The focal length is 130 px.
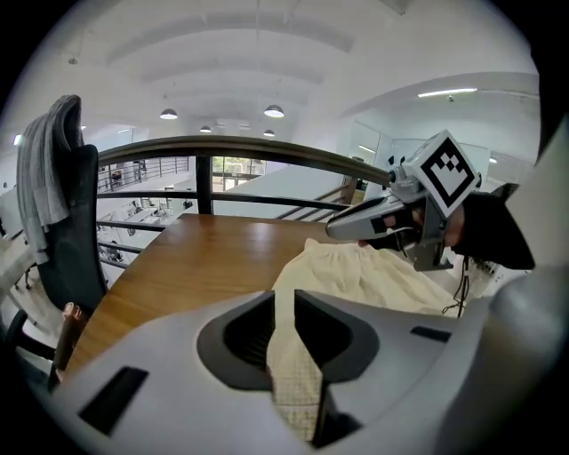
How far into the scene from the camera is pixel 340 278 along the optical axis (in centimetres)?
25.2

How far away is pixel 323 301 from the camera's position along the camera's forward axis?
8.1cm

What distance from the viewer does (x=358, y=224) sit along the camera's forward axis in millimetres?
146

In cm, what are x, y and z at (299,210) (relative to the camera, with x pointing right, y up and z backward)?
(25.3, 27.1, -220.1)

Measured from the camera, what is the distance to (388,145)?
2.83 m

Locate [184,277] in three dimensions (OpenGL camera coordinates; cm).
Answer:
(-18.7, -9.7, -20.9)

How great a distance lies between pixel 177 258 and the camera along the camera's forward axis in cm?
24.7

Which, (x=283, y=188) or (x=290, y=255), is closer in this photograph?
(x=290, y=255)

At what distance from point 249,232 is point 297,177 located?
72.36 inches

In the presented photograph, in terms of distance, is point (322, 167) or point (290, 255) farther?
point (322, 167)

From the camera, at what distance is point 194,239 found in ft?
1.05

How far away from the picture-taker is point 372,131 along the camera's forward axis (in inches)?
105.80

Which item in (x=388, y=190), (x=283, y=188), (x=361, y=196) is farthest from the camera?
(x=361, y=196)

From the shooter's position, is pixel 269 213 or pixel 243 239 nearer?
pixel 243 239

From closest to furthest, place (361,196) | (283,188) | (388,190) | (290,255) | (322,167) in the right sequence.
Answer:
1. (388,190)
2. (290,255)
3. (322,167)
4. (283,188)
5. (361,196)

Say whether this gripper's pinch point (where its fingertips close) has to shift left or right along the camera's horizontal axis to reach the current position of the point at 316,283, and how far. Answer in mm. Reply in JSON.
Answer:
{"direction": "right", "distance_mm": 54}

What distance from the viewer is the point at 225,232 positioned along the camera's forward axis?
37.4 centimetres

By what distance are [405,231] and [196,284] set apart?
0.32 meters

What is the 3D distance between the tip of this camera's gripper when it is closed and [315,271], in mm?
170

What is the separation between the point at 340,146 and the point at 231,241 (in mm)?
3378

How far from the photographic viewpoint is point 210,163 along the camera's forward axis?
0.46 m

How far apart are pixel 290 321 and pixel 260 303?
0.14 m

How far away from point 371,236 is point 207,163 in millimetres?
575

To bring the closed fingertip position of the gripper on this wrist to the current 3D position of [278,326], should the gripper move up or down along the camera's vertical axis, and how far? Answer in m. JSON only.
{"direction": "down", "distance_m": 0.093}

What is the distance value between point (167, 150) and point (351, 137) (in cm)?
360.7

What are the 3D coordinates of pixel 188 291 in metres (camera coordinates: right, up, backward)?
(-0.163, -0.111, -0.188)

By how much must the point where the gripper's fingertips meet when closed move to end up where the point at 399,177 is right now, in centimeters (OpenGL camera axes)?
(14.2, 11.7, -2.6)
